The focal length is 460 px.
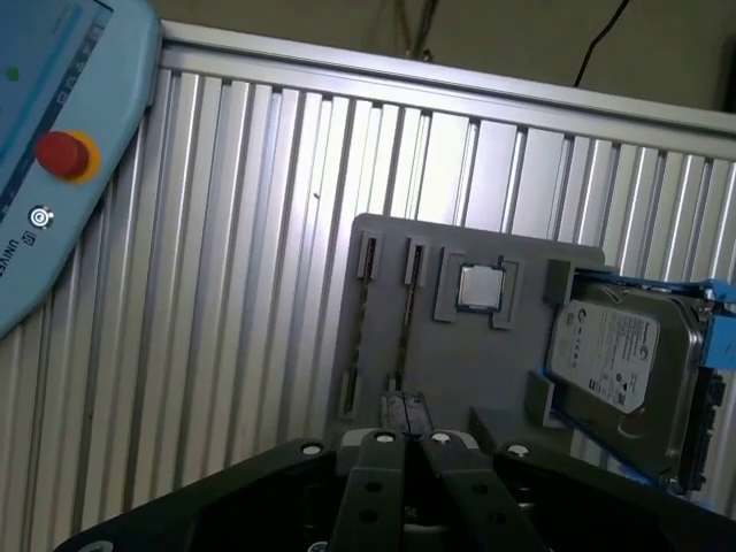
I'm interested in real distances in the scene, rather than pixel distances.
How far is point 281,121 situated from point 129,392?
0.830ft

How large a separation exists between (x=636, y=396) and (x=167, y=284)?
33.9 centimetres

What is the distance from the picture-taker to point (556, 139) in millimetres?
365

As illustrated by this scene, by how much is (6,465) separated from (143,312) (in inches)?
6.86

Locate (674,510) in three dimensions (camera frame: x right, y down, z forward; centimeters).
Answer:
(5.6, 4.2, 8.2)

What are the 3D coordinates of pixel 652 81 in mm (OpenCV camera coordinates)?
(672, -474, 1064)

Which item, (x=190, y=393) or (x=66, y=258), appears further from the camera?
(x=190, y=393)

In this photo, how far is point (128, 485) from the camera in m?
0.378

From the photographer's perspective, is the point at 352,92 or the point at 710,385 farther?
the point at 352,92

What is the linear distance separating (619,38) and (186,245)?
1.155 metres

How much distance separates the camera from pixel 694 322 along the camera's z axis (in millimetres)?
228

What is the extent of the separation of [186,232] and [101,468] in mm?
211

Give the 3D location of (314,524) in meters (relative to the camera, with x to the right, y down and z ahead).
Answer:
(-0.013, 0.057, 0.106)

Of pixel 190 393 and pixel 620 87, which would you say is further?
pixel 620 87

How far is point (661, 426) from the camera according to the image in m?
0.238

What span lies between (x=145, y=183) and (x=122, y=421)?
196mm

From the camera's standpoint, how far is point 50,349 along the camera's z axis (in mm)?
367

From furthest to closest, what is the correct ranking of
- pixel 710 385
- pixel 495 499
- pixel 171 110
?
pixel 171 110 > pixel 710 385 > pixel 495 499

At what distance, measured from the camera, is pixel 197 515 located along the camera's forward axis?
8.3cm

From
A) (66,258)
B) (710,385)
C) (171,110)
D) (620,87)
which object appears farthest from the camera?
(620,87)

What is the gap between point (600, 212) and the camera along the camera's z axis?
371 mm

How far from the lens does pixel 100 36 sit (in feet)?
1.049

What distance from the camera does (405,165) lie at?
36.3cm
